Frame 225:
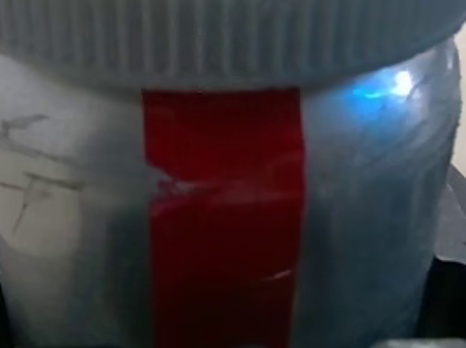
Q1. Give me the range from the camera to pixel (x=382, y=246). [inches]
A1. 2.9 inches.

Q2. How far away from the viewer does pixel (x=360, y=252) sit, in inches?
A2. 2.9 inches.

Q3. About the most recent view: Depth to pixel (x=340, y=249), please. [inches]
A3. 2.8 inches.

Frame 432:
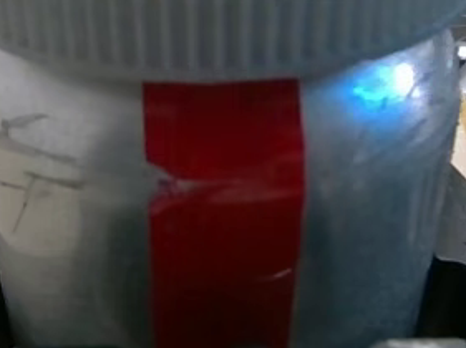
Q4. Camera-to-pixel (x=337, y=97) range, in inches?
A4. 2.5 inches.

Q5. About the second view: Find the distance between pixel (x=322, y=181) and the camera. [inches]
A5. 2.6 inches.

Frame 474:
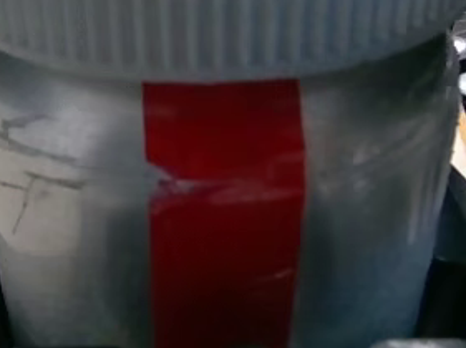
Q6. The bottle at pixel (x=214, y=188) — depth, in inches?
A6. 2.5 inches.

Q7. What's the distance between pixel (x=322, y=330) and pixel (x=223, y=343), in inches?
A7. 0.4 inches.

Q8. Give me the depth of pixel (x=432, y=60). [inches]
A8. 2.7 inches.

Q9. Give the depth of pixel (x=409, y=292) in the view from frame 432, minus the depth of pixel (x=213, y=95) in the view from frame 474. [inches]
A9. 0.8 inches.

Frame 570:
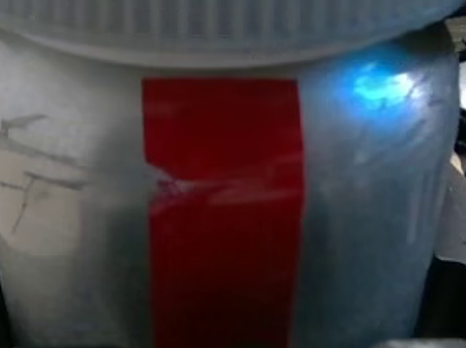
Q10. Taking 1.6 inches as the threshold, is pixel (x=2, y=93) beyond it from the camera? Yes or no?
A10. Yes.

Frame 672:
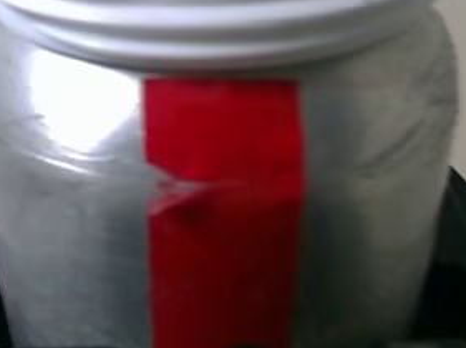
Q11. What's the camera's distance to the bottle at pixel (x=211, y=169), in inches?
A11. 2.5 inches.

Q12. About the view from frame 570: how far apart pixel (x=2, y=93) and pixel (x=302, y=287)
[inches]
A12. 1.5 inches.

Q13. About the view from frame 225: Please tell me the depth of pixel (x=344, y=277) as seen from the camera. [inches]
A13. 2.9 inches.

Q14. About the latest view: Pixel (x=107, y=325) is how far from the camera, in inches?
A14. 2.9 inches.

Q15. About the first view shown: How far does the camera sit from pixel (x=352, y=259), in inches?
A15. 2.8 inches.

